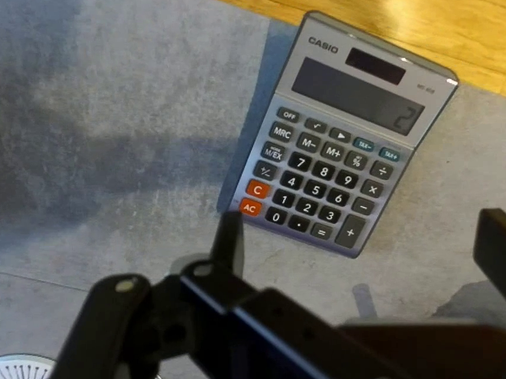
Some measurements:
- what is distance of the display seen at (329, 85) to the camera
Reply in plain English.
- It's 26.9 cm away.
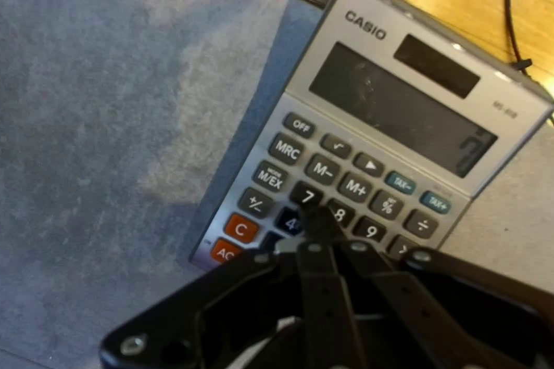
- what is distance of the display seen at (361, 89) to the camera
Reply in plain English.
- It's 16.6 cm away.
